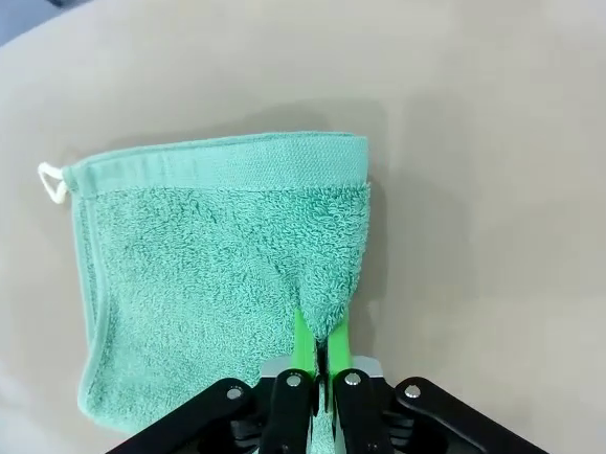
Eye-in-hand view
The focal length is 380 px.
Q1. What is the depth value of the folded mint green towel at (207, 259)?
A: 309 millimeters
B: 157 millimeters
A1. B: 157 millimeters

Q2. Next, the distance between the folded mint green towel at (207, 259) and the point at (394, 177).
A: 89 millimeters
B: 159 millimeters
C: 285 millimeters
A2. A: 89 millimeters

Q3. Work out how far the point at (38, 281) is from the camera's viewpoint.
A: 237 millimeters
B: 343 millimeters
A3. A: 237 millimeters

